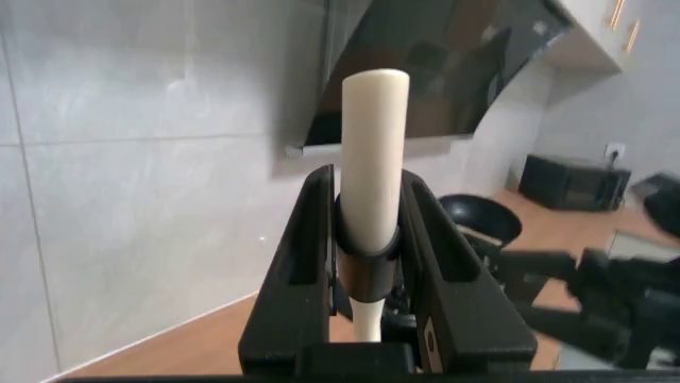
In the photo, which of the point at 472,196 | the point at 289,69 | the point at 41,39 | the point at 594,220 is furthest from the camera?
the point at 594,220

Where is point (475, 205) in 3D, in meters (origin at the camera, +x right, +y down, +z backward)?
(0.439, 0.030, -1.120)

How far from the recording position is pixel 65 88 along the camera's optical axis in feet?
1.566

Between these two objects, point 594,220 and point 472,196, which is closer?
point 472,196

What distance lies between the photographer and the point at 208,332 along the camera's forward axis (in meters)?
0.711

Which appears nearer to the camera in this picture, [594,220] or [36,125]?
[36,125]

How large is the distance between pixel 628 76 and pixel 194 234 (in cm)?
186.3

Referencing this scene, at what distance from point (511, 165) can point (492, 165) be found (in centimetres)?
22.5

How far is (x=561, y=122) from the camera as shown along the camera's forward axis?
1.708 metres

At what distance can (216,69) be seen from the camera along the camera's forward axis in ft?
2.048

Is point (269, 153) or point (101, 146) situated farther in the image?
point (269, 153)

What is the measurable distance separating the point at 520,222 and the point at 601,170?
76.0 centimetres

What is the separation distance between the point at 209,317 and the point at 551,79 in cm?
181.2

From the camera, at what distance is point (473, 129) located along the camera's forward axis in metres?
1.163

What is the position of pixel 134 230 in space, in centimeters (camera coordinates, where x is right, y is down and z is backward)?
(-36.4, 6.0, -61.1)

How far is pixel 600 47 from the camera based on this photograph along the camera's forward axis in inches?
47.07

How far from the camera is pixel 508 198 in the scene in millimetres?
1549

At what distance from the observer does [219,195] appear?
71.4 centimetres

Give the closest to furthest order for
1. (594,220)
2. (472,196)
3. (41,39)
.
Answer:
(41,39) < (472,196) < (594,220)

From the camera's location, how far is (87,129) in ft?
1.677

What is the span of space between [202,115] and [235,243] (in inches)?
11.70

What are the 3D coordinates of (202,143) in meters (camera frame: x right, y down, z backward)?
(-0.258, -0.100, -0.650)

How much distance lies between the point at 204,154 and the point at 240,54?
0.200 m
